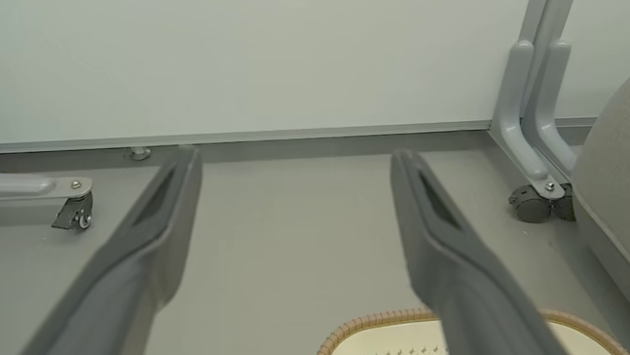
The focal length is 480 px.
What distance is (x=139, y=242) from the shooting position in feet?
0.26

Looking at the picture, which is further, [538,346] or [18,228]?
[18,228]

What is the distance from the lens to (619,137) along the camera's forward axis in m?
0.61

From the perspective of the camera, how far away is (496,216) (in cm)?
81.8

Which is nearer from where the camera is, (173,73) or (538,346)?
(538,346)

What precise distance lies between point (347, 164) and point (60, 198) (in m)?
0.50

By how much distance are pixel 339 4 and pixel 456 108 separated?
1.001 ft

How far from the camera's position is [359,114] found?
86.0 cm

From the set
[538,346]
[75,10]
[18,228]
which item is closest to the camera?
[538,346]

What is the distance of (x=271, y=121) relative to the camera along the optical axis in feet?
2.76

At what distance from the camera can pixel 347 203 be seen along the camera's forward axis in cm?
83.0

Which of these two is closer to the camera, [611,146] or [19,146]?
[611,146]

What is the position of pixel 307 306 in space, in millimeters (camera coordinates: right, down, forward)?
(-10, 176, 670)

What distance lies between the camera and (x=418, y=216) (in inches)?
3.62

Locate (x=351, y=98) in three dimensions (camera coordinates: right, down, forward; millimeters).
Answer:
(64, -139, 836)

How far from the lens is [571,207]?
31.06 inches

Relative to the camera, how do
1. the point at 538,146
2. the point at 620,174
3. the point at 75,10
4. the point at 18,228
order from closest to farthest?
1. the point at 620,174
2. the point at 75,10
3. the point at 18,228
4. the point at 538,146

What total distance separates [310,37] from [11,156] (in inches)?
23.26

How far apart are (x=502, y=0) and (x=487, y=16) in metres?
0.03

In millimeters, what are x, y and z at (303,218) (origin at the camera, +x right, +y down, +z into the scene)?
(-18, 67, 796)

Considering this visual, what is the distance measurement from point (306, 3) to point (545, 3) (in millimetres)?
397

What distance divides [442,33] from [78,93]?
0.61m

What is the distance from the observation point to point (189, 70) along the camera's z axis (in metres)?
0.76
